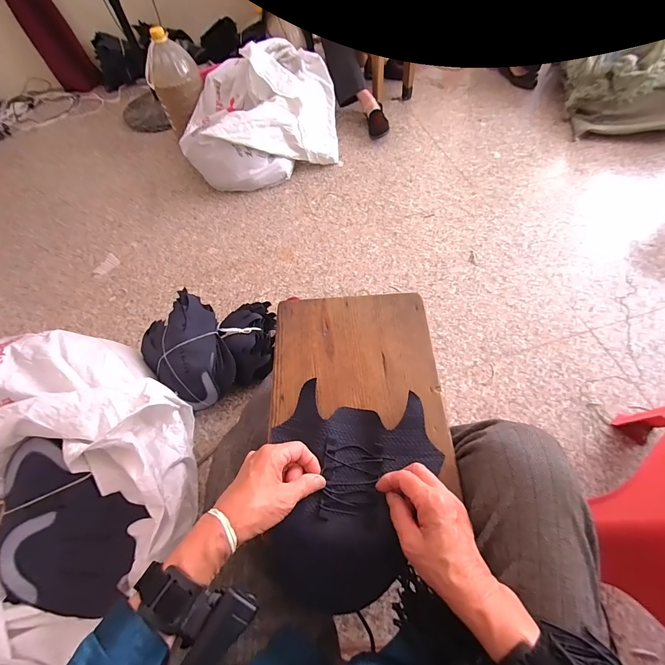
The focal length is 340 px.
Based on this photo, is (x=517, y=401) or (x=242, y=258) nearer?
(x=517, y=401)

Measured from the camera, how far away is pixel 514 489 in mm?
332

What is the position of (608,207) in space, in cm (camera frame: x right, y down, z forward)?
(95.0, -43.1, 116.7)

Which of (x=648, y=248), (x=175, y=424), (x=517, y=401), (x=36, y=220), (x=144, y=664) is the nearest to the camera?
(x=144, y=664)

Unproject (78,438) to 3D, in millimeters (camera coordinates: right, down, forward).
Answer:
(-467, 195, 623)

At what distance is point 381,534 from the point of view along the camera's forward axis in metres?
0.38

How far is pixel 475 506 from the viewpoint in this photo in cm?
35.7

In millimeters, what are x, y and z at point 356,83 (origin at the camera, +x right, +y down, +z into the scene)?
(101, -1054, 1436)

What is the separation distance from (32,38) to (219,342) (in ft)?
6.42

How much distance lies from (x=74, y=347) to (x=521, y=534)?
34.09 inches

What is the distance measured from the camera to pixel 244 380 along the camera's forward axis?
0.86 metres

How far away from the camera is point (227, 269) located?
1130 millimetres

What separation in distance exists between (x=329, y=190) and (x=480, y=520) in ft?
3.96

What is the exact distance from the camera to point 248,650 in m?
0.36

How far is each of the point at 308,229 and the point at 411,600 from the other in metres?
1.08

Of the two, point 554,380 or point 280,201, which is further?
point 280,201

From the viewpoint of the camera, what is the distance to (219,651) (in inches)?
10.69

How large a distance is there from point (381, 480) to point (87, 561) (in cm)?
60.7

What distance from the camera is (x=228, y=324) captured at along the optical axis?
943 mm

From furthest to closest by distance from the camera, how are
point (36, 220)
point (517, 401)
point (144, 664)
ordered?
point (36, 220) → point (517, 401) → point (144, 664)

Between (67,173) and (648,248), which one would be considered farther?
(67,173)

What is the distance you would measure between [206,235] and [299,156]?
1.548 ft

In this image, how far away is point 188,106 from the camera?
1.36m
